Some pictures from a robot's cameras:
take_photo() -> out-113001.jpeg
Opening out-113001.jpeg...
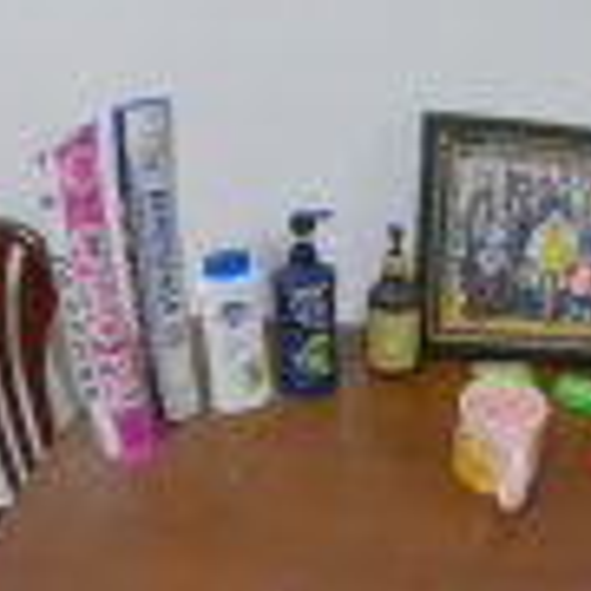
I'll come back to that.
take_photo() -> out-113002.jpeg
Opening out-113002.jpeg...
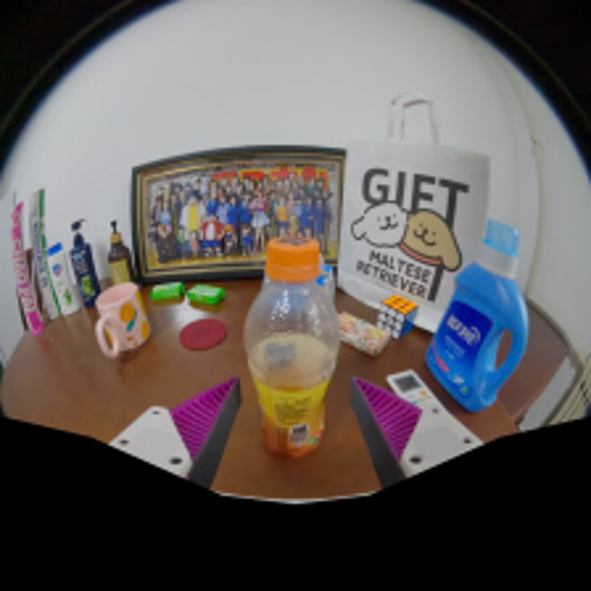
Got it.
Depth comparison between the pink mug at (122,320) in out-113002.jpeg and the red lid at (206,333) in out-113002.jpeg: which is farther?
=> The red lid.
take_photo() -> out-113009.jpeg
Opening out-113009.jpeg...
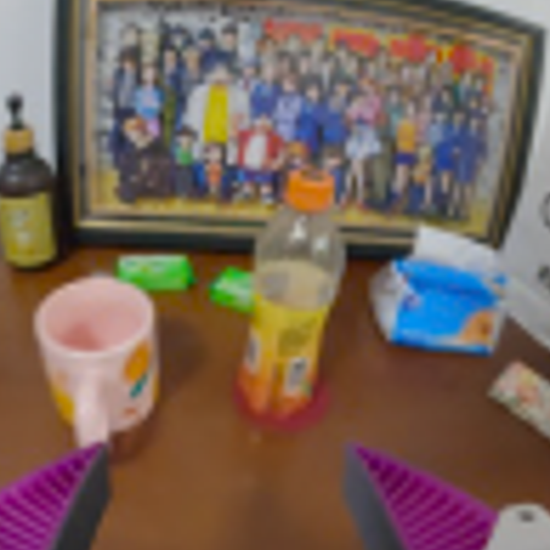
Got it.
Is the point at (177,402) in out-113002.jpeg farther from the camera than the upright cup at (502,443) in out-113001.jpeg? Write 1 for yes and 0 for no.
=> 0
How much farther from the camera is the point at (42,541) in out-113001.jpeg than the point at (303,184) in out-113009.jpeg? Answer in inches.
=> 9.3 inches.
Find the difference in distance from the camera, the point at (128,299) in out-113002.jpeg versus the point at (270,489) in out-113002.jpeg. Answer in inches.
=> Approximately 5.8 inches.
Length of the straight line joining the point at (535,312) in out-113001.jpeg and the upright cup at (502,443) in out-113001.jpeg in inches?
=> Approximately 12.7 inches.
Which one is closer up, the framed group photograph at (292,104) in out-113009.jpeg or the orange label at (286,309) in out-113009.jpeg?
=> The orange label.
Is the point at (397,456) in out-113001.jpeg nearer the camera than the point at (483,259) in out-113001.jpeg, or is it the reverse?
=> The point at (397,456) in out-113001.jpeg.
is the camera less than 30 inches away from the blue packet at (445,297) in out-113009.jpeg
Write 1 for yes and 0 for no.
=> 1
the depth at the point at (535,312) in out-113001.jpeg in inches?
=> Approximately 30.9 inches.
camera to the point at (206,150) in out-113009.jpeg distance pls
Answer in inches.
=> Approximately 22.7 inches.
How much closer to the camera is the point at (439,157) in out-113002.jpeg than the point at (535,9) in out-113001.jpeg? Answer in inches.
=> 16.9 inches.
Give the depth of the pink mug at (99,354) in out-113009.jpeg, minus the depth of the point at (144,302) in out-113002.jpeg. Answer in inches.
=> -6.3 inches.
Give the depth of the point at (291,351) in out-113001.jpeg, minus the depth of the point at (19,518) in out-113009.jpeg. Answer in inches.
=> 25.2 inches.
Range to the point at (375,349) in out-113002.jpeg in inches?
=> Approximately 13.4 inches.
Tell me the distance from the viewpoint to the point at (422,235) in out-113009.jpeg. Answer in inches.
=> Approximately 18.8 inches.
